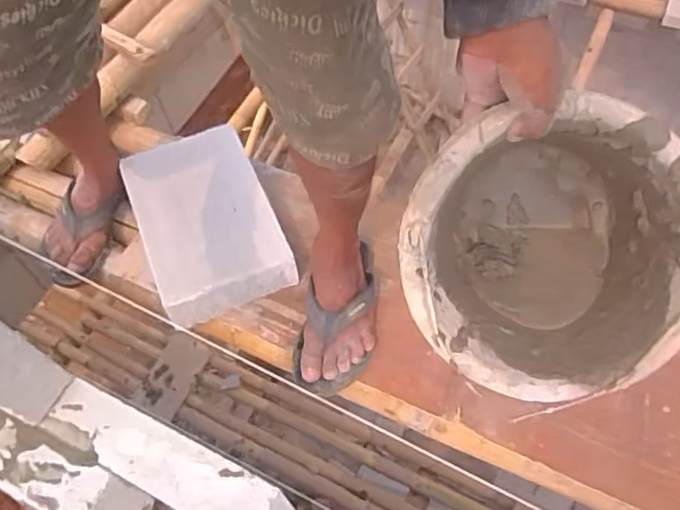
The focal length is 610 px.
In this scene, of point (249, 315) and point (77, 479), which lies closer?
point (77, 479)

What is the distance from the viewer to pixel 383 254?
94.4cm

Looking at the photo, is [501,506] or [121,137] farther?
[501,506]

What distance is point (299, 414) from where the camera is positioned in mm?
2469

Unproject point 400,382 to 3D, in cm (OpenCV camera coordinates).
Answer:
(8.6, 17.9, 86.5)

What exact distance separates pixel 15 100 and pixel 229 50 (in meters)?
0.60

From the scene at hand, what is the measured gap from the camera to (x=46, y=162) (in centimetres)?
104.8

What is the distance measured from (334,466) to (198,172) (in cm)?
173.0

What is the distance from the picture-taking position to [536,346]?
22.44 inches

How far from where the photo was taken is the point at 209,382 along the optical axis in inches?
99.21

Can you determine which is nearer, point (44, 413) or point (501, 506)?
point (44, 413)

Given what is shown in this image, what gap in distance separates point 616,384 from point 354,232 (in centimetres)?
43.2

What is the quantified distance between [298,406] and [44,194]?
1580mm

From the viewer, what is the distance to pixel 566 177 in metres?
0.65

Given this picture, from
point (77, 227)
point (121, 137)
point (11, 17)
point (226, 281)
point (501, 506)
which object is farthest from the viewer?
point (501, 506)

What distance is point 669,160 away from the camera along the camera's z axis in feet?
1.57

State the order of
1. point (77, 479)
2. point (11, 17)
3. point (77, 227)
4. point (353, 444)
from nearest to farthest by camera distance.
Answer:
point (11, 17) < point (77, 479) < point (77, 227) < point (353, 444)

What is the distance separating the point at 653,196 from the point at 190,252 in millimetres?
609

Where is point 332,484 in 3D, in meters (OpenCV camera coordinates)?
(-0.027, 0.878, 2.349)

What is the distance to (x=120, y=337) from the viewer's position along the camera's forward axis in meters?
2.68

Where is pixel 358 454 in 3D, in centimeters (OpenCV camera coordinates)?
(7.2, 79.3, 244.2)

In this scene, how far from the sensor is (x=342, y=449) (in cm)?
245.1

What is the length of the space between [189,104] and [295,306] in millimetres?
484
